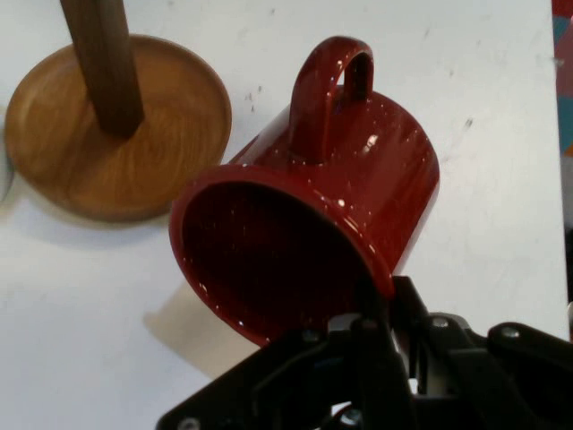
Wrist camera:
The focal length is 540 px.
Which is nearer to us in this shot, pixel column 8, row 40 or the red mug at column 322, row 188? The red mug at column 322, row 188.
What's the depth of pixel column 103, row 408 in this frame? Approx. 29.9 centimeters.
Camera distance of pixel column 24, row 231? Approx. 34.2 centimeters.
Estimate the real-world distance between the red mug at column 322, row 188 and pixel column 103, row 408. Approx. 21.0 centimeters.
Next: pixel column 432, row 68 or pixel column 190, row 132, which is closer to the camera? Pixel column 190, row 132.
From the camera, how far is pixel column 432, row 64? Approx. 44.1 centimeters.
